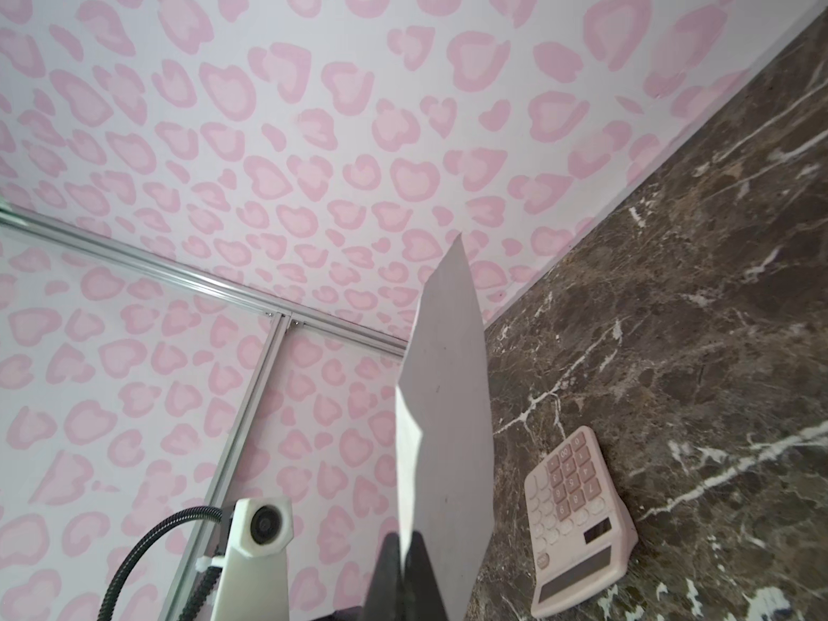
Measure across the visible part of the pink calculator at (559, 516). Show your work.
True size: about 14.4 cm
Opposite edges: (537, 466), (594, 594)
Size in the image = sqrt((594 - 537)^2 + (594 - 466)^2) = 140 px
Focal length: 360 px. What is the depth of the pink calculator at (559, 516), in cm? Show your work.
Distance from the camera = focal length * true size / size in the image = 360 * 14.4 / 140 = 37.0 cm
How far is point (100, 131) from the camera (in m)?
0.546
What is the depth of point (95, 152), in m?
0.576
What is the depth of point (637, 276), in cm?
39.1
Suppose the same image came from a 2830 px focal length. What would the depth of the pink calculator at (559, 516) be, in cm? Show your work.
Distance from the camera = focal length * true size / size in the image = 2830 * 14.4 / 140 = 291.1 cm
